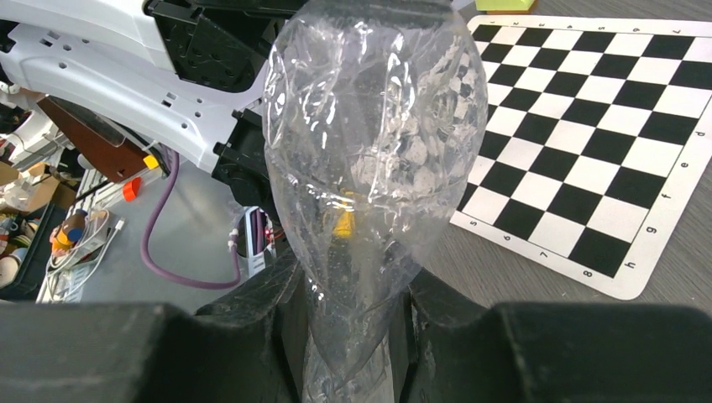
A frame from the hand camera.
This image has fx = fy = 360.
The camera depth at the spot at (263, 29) is 0.239 m.
The real-world distance between the spot at (646, 137) and the spot at (295, 260) is approximately 0.393 m.
The picture puts the spot at (273, 217) at a depth of 0.474 m.
From the camera's viewpoint, the farther of the spot at (414, 29) and the spot at (295, 260) is the spot at (295, 260).
